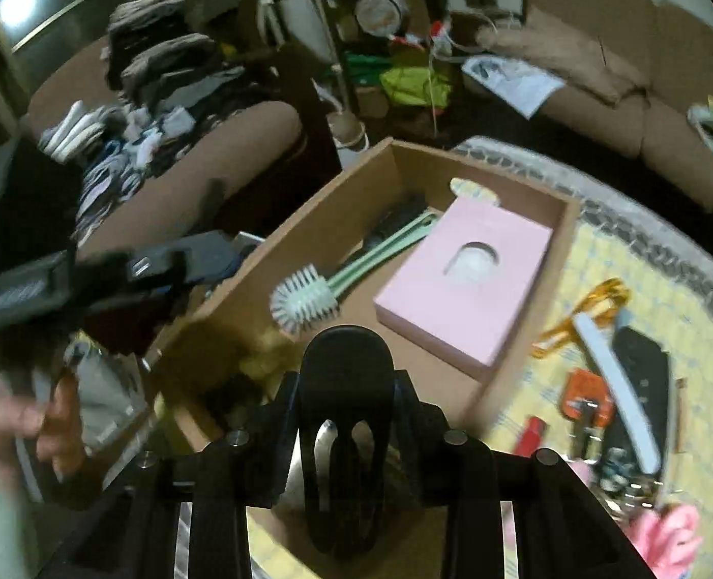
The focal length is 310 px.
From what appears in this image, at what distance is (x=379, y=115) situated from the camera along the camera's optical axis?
136.5 cm

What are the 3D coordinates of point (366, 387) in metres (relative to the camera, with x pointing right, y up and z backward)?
(0.004, -0.033, -0.101)

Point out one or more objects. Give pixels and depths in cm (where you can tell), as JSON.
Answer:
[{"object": "black flat case", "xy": [642, 381]}, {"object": "white nail file", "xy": [617, 391]}, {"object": "green bottle brush", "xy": [322, 294], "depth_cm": 29.6}, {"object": "pink tissue box", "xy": [469, 289], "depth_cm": 26.7}, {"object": "brown cardboard box", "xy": [332, 197], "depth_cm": 31.0}]

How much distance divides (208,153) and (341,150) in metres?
0.512

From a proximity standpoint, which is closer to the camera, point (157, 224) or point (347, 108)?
point (157, 224)

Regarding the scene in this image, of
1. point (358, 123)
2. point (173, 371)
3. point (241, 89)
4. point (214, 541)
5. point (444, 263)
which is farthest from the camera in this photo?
point (358, 123)

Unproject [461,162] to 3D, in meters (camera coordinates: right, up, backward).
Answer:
(0.112, 0.135, -0.303)

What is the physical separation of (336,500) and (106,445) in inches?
31.38

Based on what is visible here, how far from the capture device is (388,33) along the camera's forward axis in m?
1.101

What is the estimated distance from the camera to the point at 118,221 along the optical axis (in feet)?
1.838

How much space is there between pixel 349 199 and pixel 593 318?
0.939 feet

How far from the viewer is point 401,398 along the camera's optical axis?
0.096 metres

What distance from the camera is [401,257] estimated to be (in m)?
0.352

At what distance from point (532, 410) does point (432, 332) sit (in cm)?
11.8

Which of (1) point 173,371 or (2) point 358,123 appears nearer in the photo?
(1) point 173,371

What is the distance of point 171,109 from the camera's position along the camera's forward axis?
601 millimetres

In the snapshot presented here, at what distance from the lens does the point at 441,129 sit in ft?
3.723

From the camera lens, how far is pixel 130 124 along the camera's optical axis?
591mm
